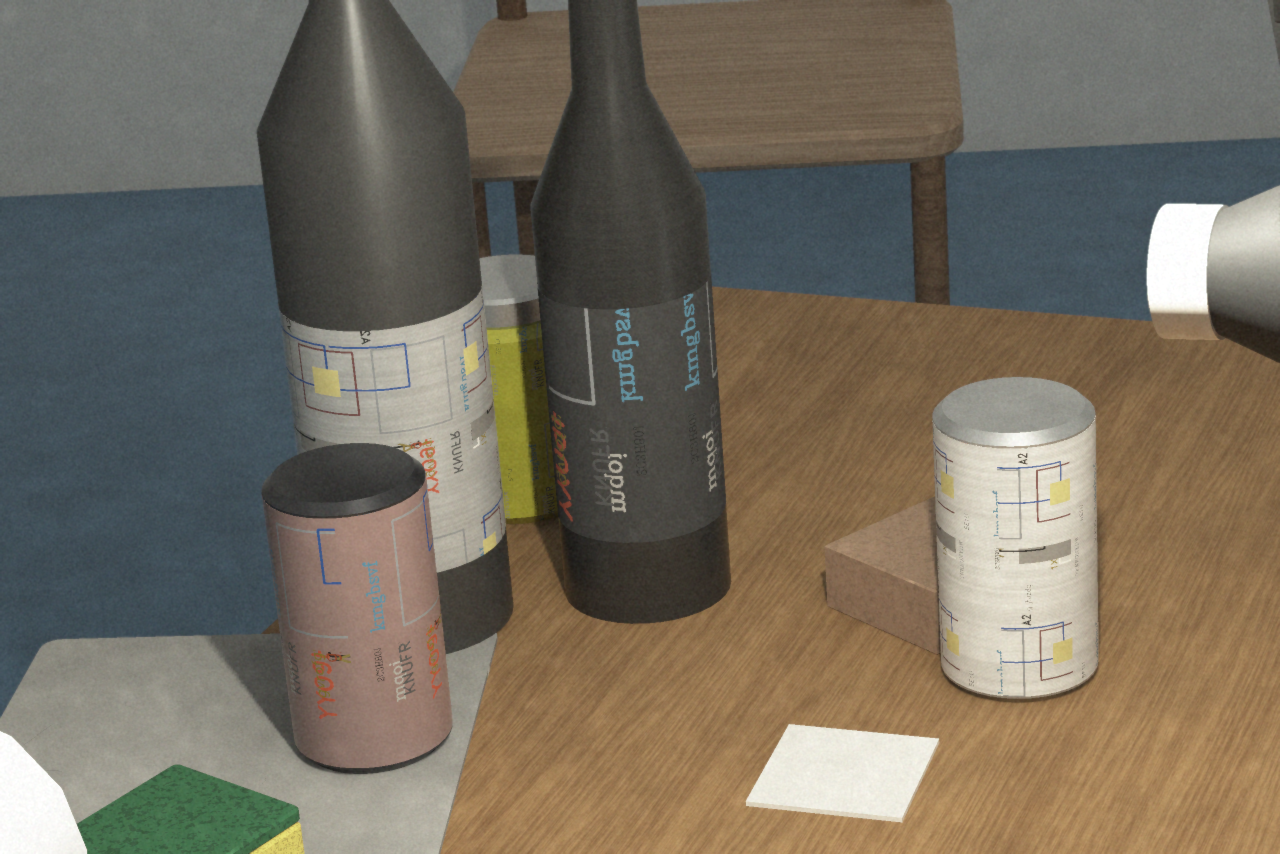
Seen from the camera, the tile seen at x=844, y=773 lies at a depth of 1.20 m.
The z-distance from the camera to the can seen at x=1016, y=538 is 1.22 m.
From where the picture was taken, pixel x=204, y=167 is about 3.89 m away.
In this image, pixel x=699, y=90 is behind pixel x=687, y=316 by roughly 1.28 m.
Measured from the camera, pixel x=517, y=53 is 2.71 m away.
